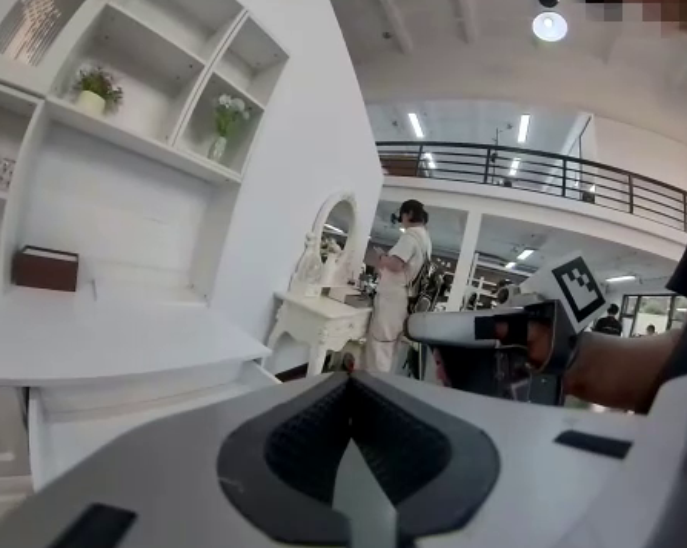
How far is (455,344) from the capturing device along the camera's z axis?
0.184m

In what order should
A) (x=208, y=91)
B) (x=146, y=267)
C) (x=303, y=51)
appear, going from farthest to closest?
(x=303, y=51), (x=146, y=267), (x=208, y=91)

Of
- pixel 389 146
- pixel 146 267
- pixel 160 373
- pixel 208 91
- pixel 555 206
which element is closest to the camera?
pixel 160 373

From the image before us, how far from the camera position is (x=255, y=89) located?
2.797 feet

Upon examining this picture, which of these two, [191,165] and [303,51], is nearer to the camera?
[191,165]

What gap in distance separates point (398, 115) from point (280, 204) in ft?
17.857

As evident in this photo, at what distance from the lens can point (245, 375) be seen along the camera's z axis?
66.0 centimetres

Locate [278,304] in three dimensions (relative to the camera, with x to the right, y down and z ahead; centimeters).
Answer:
(-43.7, 21.2, 154.2)

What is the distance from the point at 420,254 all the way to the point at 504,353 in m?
1.423

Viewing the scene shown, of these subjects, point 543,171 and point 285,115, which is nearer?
point 285,115

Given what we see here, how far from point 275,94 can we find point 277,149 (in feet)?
1.275

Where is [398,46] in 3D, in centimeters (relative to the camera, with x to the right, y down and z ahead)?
(134.6, -548.4, 401.2)

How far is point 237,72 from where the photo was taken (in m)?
0.817

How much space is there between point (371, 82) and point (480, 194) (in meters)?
3.887

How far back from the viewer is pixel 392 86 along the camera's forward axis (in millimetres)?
4254

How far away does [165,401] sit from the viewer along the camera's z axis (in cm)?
46.3

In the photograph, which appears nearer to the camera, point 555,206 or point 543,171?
point 555,206

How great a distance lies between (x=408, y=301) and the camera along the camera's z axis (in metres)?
1.578

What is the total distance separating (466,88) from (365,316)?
5074 millimetres

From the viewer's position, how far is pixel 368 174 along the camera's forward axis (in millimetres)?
2113

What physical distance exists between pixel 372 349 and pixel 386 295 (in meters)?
0.415

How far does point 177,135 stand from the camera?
1.851 ft

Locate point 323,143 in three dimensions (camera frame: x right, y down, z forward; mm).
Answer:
(-143, -919, 1473)
